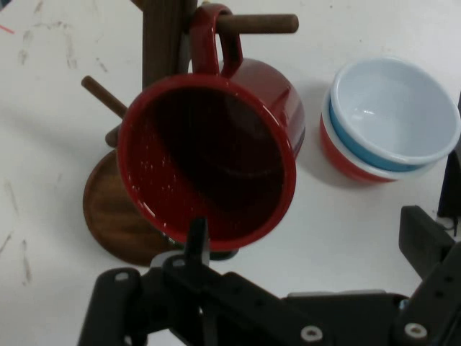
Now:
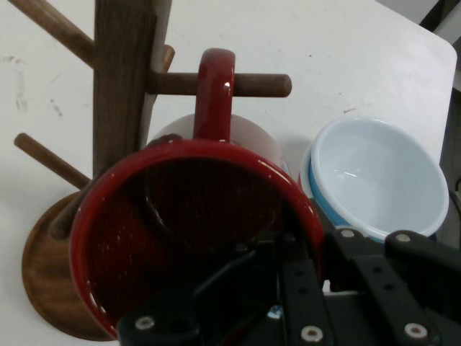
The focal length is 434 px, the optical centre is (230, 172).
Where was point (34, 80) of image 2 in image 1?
[80, 41]
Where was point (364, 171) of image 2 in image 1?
[382, 109]
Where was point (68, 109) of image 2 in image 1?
[112, 66]
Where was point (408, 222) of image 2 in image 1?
[422, 150]
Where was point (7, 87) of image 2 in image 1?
[58, 49]
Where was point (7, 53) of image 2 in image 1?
[55, 19]
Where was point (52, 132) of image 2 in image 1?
hidden
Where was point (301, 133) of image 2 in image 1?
[323, 79]
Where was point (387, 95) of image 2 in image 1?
[406, 39]
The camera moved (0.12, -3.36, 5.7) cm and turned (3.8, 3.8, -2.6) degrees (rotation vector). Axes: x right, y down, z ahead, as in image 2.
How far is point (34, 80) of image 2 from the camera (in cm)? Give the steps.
Match in image 1: (80, 41)
Lens distortion: small
Corrected for the turn = (80, 41) rotated by (-3.8, -3.8, 2.6) degrees = (56, 62)
Disparity in x = 56 − 34 = 22 px
Pixels from centre = 56 − 230 = -174 px
Depth = (focal length × move right − pixels from centre × move ahead) ÷ disparity = (434 × 0.12 − (-174) × 5.7) ÷ 22 = (52.08 − (-991.8)) ÷ 22 = 1043.88 ÷ 22 = 47.4 cm
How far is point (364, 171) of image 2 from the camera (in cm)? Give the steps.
Match in image 1: (382, 109)
Lens distortion: small
Corrected for the turn = (382, 109) rotated by (-3.8, -3.8, 2.6) degrees = (351, 145)
Disparity in y = 145 − 171 = -26 px
Pixels from centre = 145 − 172 = -27 px
Depth = (focal length × move down − pixels from centre × move ahead) ÷ disparity = (434 × (-3.36) − (-27) × 5.7) ÷ (-26) = (-1458.24 − (-153.9)) ÷ (-26) = -1304.34 ÷ (-26) = 50.2 cm
